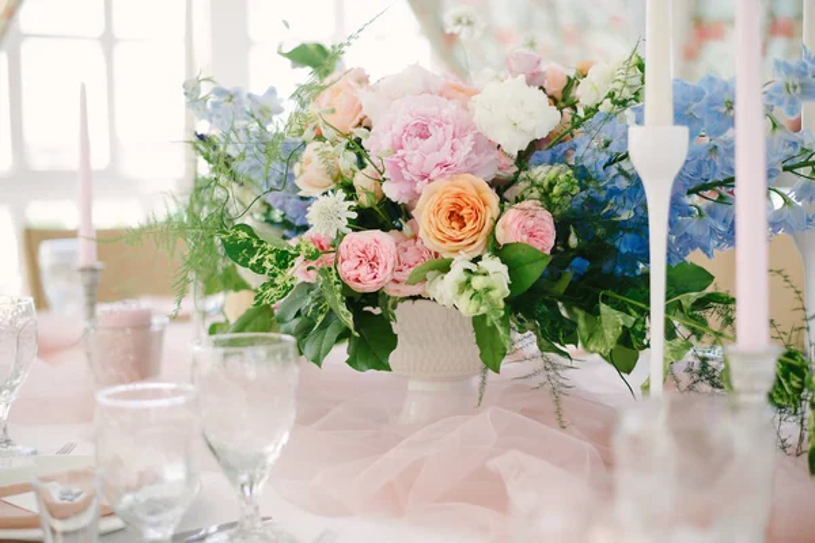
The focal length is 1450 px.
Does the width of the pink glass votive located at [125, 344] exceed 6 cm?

yes

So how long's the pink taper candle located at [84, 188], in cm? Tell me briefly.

Somewhere around 22 cm.

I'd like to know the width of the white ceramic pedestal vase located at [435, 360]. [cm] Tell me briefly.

About 12 cm, judging by the image.

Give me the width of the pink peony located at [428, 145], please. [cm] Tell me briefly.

Approximately 12 cm.

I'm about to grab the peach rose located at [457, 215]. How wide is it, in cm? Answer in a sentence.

It's about 8 cm across.

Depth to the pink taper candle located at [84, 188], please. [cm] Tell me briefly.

Roughly 175 cm.

